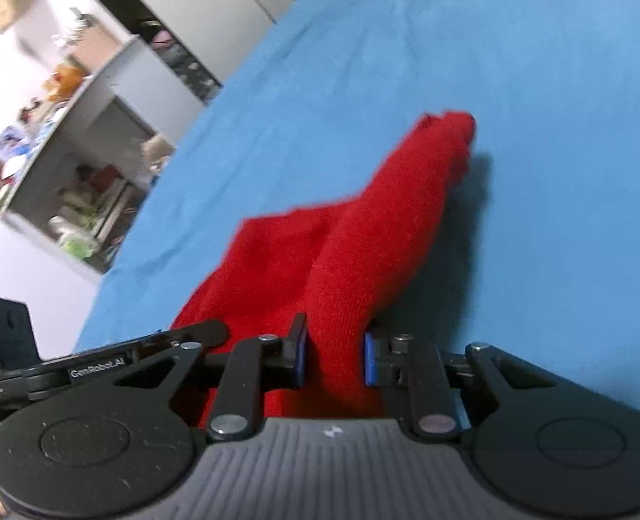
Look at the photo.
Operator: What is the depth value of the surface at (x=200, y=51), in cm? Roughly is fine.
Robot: ~121 cm
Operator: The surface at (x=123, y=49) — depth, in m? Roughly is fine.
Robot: ~0.89 m
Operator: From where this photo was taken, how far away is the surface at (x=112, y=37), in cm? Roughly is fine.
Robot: ~85 cm
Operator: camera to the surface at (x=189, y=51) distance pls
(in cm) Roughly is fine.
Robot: ~116 cm
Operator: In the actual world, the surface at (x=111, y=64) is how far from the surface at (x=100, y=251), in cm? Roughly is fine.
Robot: ~64 cm
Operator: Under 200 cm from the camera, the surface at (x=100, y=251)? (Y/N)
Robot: Y
